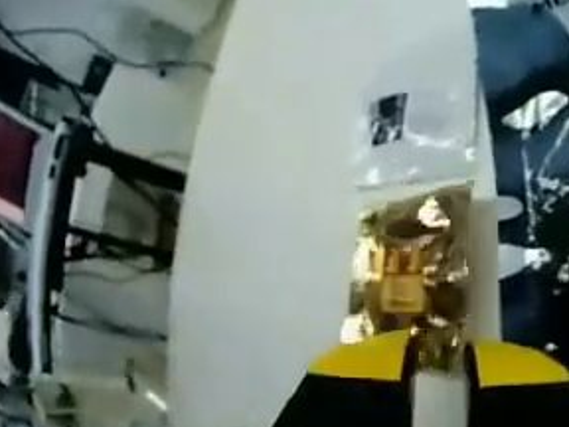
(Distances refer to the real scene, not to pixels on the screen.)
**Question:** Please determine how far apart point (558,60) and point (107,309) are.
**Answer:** The distance is about 164.9 centimetres.

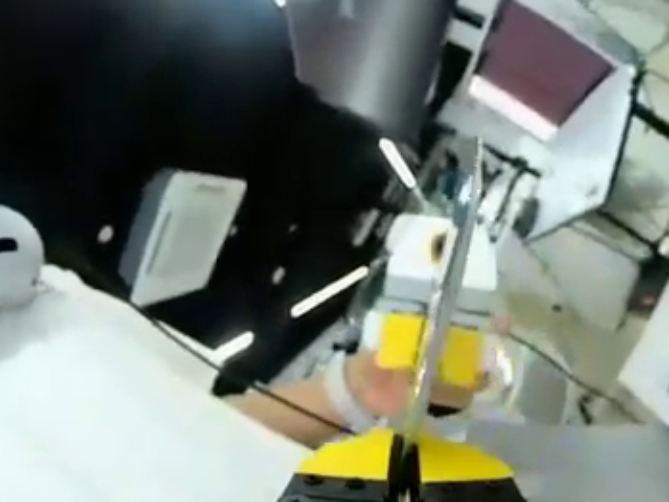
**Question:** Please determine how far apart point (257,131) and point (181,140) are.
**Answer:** The distance is about 76.0 centimetres.

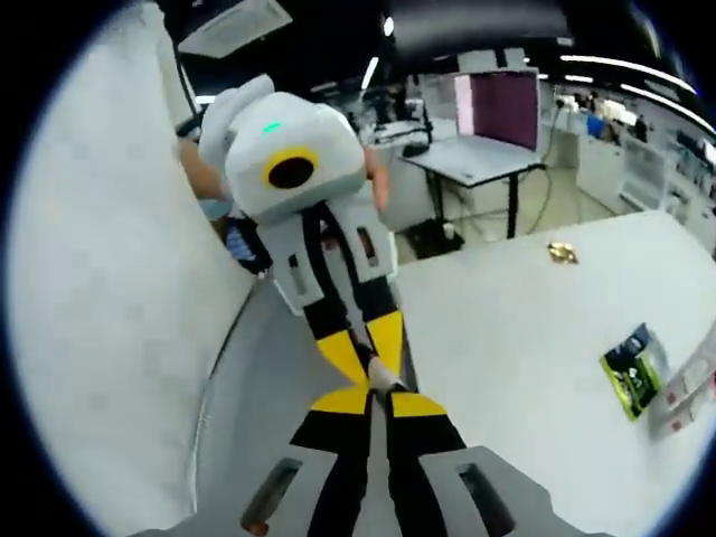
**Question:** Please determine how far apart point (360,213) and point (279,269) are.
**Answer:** The distance is about 6.3 centimetres.

